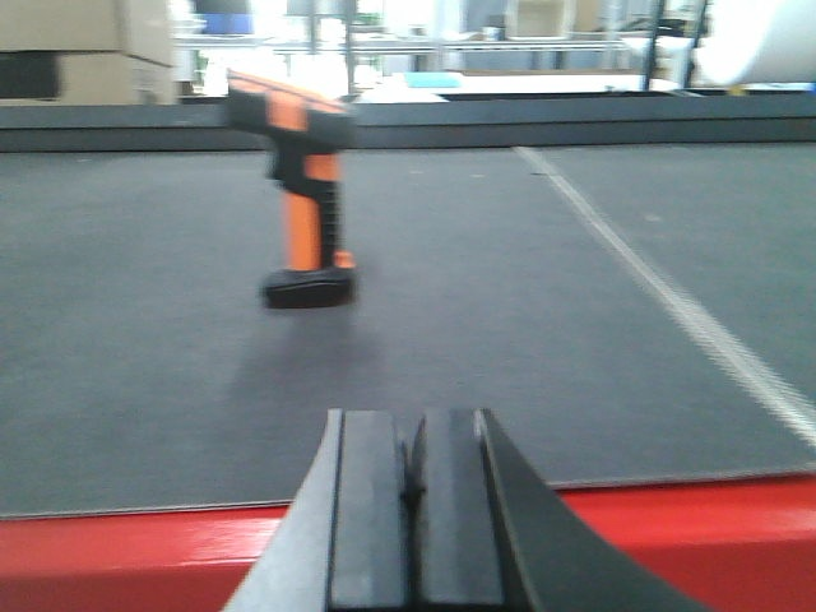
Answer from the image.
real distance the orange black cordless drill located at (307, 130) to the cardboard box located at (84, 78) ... 33 inches
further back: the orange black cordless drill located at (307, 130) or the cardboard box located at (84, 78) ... The cardboard box
